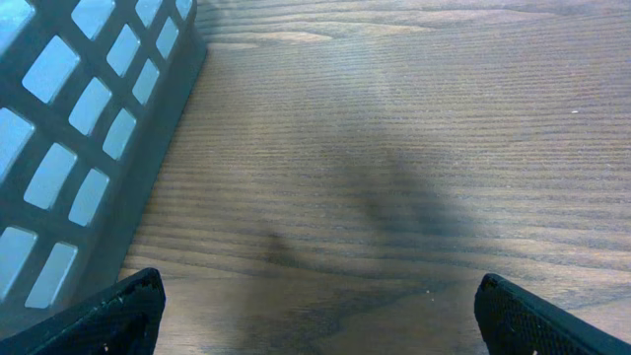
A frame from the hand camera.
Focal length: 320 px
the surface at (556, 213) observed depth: 16.4 centimeters.
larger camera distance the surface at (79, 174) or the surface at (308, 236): The surface at (308, 236).
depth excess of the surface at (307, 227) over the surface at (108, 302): 10.6 centimeters.
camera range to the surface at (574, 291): 14.7 centimeters.
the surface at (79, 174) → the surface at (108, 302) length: 9.4 centimeters.
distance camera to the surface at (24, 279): 12.2 centimeters.
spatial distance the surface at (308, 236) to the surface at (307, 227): 0.5 centimeters.
